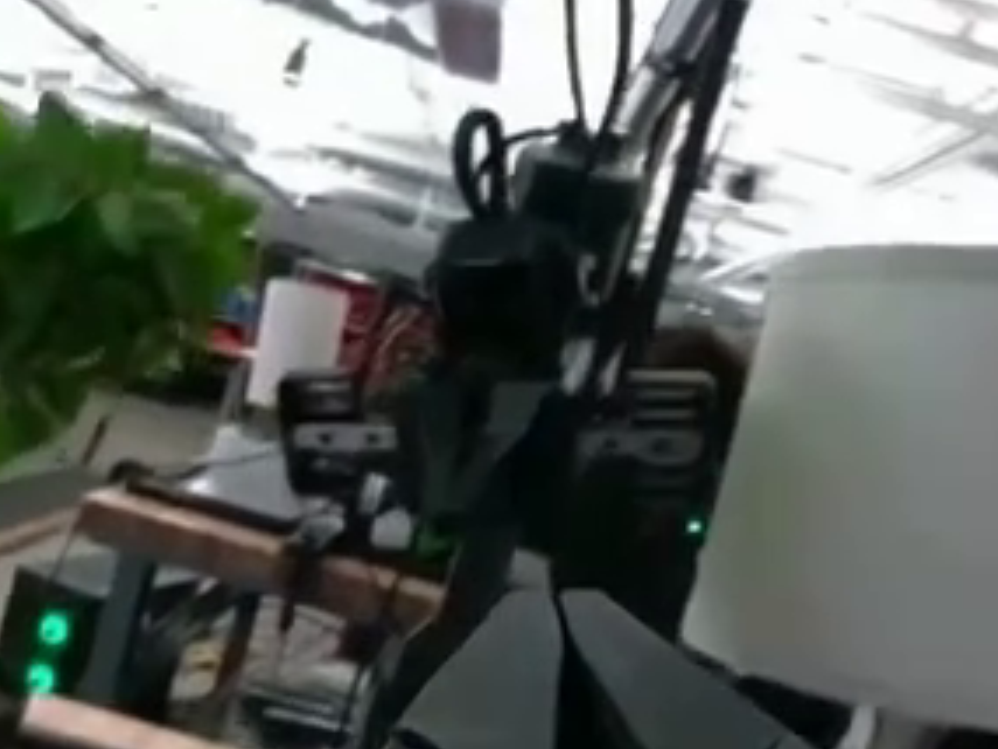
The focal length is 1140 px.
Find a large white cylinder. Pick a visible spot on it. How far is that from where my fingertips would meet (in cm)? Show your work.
Where the fingertips would meet: pixel (571, 649), depth ≈ 11.0 cm
Large white cylinder: pixel (950, 477), depth ≈ 48.8 cm
Forward = object depth − fingertip depth = 48.8 − 11.0 = 37.8 cm
Right of the fingertips ≈ 19.9 cm
Down from the fingertips ≈ -0.8 cm
Distance = √(forward² + right² + down²) = √(37.8² + 19.9² + (-0.8)²) = 42.7 cm
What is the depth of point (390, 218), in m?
5.57
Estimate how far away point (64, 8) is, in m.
5.50
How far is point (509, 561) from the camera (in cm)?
51.3
